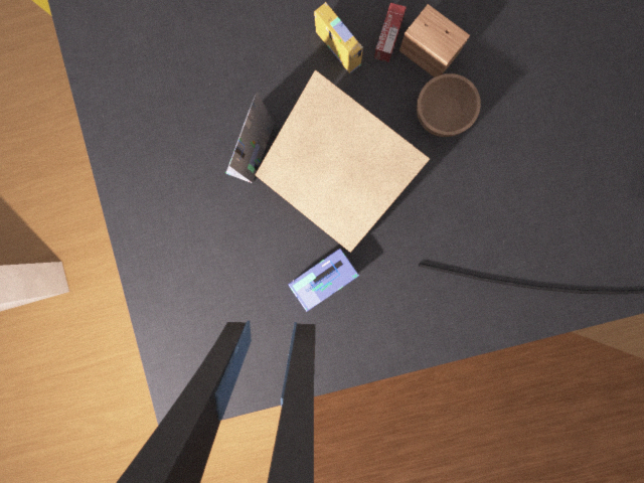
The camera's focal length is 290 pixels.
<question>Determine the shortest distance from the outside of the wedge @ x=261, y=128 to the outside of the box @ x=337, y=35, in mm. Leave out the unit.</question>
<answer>123</answer>
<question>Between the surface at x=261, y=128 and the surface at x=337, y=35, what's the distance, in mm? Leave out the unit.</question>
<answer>149</answer>
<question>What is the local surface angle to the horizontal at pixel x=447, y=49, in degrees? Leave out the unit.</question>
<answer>0</answer>
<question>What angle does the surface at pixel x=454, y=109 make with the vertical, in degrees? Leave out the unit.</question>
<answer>90</answer>
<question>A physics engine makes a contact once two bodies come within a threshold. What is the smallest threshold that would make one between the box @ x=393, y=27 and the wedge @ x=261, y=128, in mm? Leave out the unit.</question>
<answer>162</answer>
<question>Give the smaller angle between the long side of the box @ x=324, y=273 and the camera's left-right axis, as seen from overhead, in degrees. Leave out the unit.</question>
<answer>35</answer>
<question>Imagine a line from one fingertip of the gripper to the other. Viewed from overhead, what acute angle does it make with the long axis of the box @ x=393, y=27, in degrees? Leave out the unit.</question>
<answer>73</answer>
